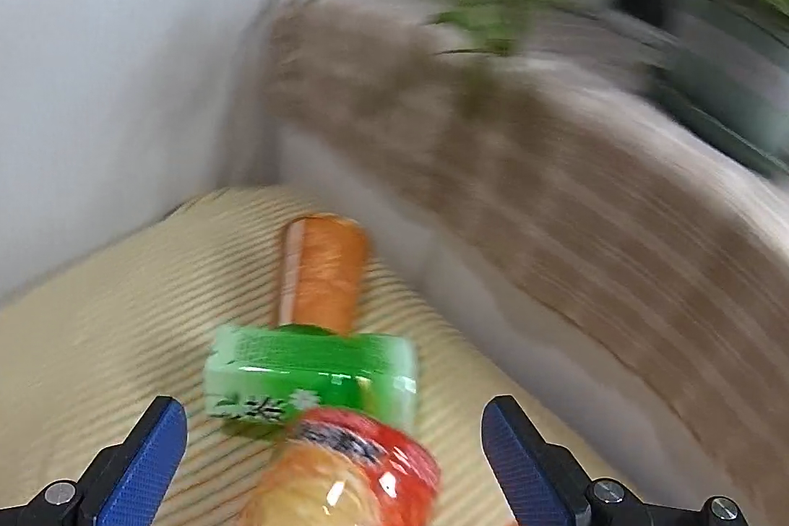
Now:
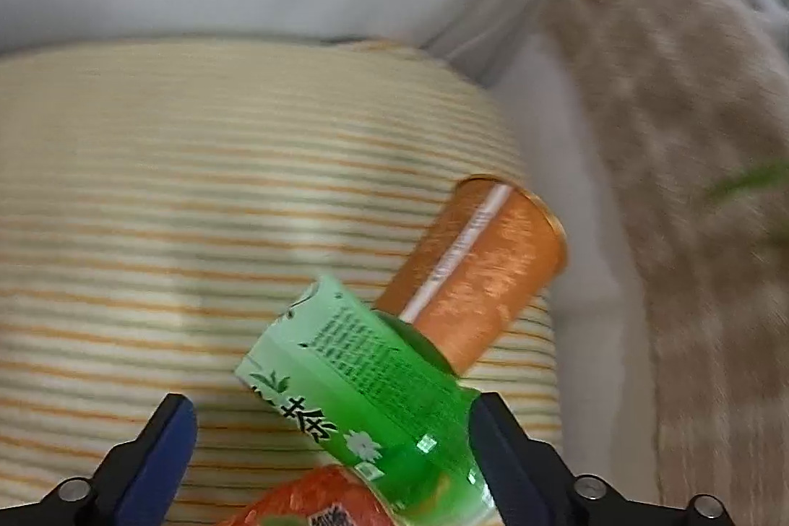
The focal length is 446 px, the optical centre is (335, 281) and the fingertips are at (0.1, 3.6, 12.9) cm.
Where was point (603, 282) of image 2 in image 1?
[419, 235]
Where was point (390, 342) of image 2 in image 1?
[283, 335]
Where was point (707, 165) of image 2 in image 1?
[404, 113]
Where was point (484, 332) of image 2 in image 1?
[339, 301]
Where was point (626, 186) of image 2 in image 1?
[383, 168]
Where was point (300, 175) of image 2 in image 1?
[186, 303]
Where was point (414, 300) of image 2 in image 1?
[281, 310]
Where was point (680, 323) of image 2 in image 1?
[465, 208]
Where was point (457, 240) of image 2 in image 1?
[286, 265]
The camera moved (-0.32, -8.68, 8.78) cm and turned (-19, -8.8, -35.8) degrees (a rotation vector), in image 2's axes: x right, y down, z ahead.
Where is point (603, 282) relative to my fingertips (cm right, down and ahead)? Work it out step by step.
Same point in image 1: (419, 235)
Lens distortion: large, but it mostly cancels out here
With the camera's turn undone = (419, 235) rotated by (19, 8.8, 35.8) degrees = (559, 169)
Disparity in y = 169 − 282 = -113 px
Pixels from centre = 169 − 281 = -112 px
Depth = (focal length × move down − pixels from centre × move ahead) ÷ disparity = (446 × (-8.68) − (-112) × 8.78) ÷ (-113) = (-3871.28 − (-983.36)) ÷ (-113) = -2887.92 ÷ (-113) = 25.6 cm
Right of the camera ≈ 17.7 cm
Down from the camera ≈ 0.1 cm
Offset = (right, down, depth) − fingertips = (17.7, 0.1, 25.6) − (0.1, 3.6, 12.9) = (17.6, -3.5, 12.7) cm
If I closed now, would that point be between the fingertips? no
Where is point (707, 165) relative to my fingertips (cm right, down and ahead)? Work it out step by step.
Same point in image 1: (404, 113)
Lens distortion: too large to triangulate
Depth ≈ 16.8 cm
Right of the camera ≈ 19.8 cm
Down from the camera ≈ -6.2 cm
Offset = (right, down, depth) − fingertips = (19.8, -6.2, 16.8) − (0.1, 3.6, 12.9) = (19.7, -9.8, 3.9) cm
If I closed now, would that point be between the fingertips? no
